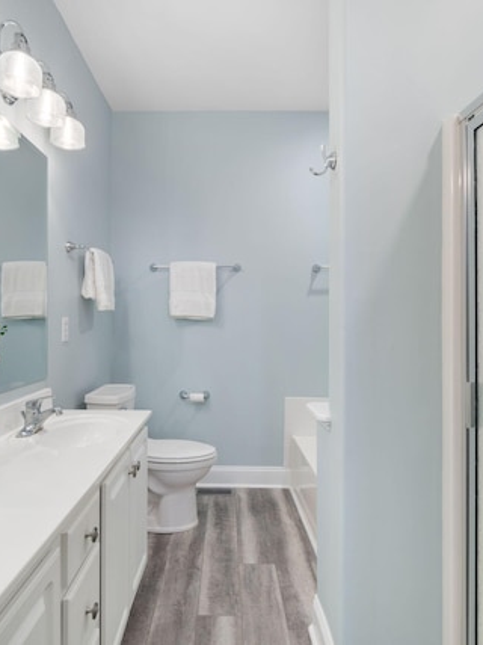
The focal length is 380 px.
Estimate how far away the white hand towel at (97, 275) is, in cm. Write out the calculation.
Opposite edges: (98, 248), (97, 310)
Physical size ≈ 35.5 cm
Size in pixels = sqrt((98 - 97)^2 + (310 - 248)^2) = 62 px
Depth = focal length * physical size / size in pixels = 380 * 35.5 / 62 = 217.6 cm
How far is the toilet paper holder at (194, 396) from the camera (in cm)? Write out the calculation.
Opposite edges: (178, 396), (210, 397)
Physical size ≈ 22.4 cm
Size in pixels = sqrt((210 - 178)^2 + (397 - 396)^2) = 32 px
Depth = focal length * physical size / size in pixels = 380 * 22.4 / 32 = 266.0 cm
